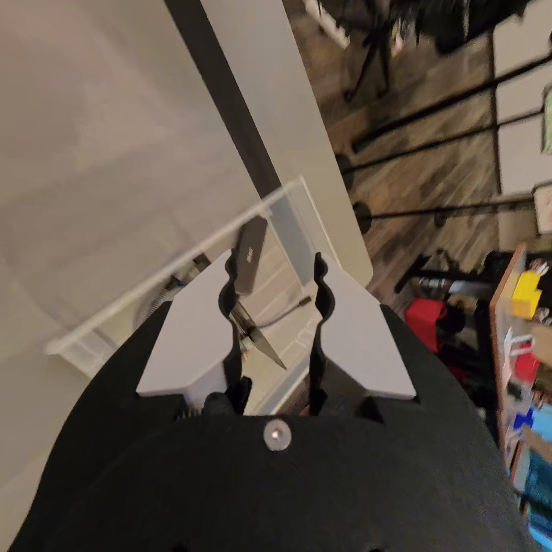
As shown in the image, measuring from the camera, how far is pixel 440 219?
2485 millimetres

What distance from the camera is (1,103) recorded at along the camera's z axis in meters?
0.202

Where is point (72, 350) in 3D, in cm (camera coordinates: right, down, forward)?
(-21.6, 7.9, 24.6)

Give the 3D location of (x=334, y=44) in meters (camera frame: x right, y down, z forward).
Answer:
(0.363, -1.429, 1.431)

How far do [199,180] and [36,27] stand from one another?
180 mm

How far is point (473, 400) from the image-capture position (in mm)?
2479

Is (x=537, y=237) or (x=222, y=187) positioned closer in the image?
(x=222, y=187)

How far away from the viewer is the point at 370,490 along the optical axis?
4.2 cm

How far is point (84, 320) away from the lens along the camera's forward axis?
0.820ft

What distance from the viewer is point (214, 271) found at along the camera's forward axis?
0.111m

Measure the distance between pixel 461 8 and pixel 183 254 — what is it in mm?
1740

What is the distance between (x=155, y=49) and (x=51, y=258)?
0.256m

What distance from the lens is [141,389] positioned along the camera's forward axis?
0.204ft

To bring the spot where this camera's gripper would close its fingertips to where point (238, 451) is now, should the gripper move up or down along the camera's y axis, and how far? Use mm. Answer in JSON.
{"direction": "down", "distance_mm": 50}

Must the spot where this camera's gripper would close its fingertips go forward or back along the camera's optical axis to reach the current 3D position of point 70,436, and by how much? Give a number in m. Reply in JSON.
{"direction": "back", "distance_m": 0.100}

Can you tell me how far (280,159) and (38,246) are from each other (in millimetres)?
320

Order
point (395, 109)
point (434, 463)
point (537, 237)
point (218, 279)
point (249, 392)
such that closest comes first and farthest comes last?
point (434, 463) < point (218, 279) < point (249, 392) < point (395, 109) < point (537, 237)

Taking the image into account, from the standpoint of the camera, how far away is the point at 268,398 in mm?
390

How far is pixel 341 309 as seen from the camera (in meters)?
0.090

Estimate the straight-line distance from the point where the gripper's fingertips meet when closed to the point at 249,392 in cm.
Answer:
30.2

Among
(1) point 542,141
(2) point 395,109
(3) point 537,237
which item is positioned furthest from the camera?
(3) point 537,237

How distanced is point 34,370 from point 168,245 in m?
0.180

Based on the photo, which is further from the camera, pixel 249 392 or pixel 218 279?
pixel 249 392

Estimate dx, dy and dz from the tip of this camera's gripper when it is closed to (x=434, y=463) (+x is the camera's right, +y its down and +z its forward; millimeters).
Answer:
(31, 52, -106)

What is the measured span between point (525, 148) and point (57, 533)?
4.780 metres

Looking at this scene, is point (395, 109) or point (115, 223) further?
point (395, 109)

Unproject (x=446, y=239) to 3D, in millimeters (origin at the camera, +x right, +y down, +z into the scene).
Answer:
(1993, -428, 2705)
